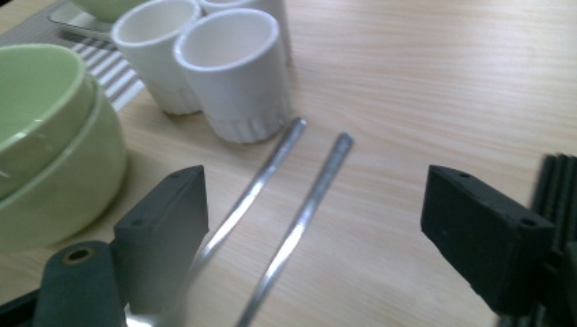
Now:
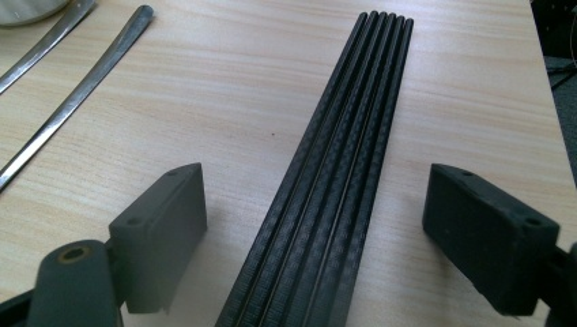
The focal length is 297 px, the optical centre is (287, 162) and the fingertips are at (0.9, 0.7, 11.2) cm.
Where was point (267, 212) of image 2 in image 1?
out of view
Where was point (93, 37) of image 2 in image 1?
[305, 156]
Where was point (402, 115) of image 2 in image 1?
out of view
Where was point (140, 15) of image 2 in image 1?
[341, 141]
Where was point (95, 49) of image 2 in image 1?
[310, 169]
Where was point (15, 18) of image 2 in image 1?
[253, 138]
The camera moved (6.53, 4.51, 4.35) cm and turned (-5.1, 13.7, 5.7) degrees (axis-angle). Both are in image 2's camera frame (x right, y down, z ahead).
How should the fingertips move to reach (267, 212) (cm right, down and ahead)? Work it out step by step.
Match in image 1: out of view, so can't triangulate
Depth ≈ 10.4 cm
Right of the camera = (x − centre x) × depth ÷ focal length = (267 − 287) × 10.4 ÷ 297 = -0.7 cm
Down from the camera = (y − centre y) × depth ÷ focal length = (212 − 162) × 10.4 ÷ 297 = 1.8 cm
Offset = (right, down, depth) − fingertips = (-0.7, 1.8, 10.4) − (0.9, 0.7, 11.2) = (-1.6, 1.1, -0.8) cm
Would the fingertips close on that exact spot? yes
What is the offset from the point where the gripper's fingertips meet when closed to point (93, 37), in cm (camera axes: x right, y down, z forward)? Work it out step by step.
Match in image 1: (305, 156)
Lens distortion: small
Without the rotation = (305, 156) rotated by (5.1, -13.7, -5.7) degrees = (231, 131)
Disparity in x = 231 − 93 = 138 px
Pixels from centre = 231 − 287 = -56 px
Depth = (focal length × move right − pixels from centre × move ahead) ÷ disparity = (297 × 6.53 − (-56) × 4.35) ÷ 138 = (1939.41 − (-243.6)) ÷ 138 = 2183.01 ÷ 138 = 15.8 cm
Right of the camera ≈ -10.5 cm
Down from the camera ≈ -6.7 cm
Offset = (right, down, depth) − fingertips = (-10.5, -6.7, 15.8) − (0.9, 0.7, 11.2) = (-11.4, -7.4, 4.6) cm
Would the fingertips close on that exact spot? no
